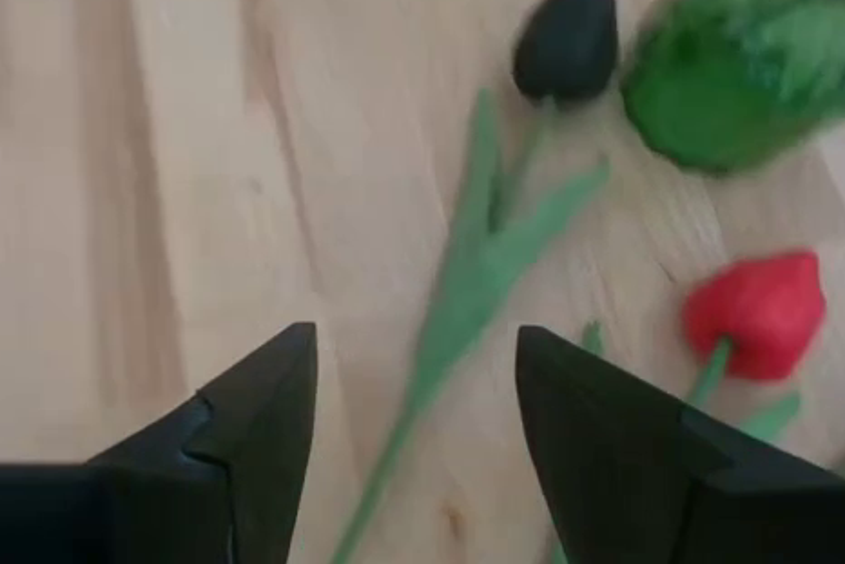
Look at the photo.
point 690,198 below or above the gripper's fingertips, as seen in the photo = above
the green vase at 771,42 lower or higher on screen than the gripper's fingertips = higher
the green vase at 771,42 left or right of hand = right
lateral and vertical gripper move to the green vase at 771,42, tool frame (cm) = 10 right / 5 up
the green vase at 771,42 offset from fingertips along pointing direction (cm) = 7
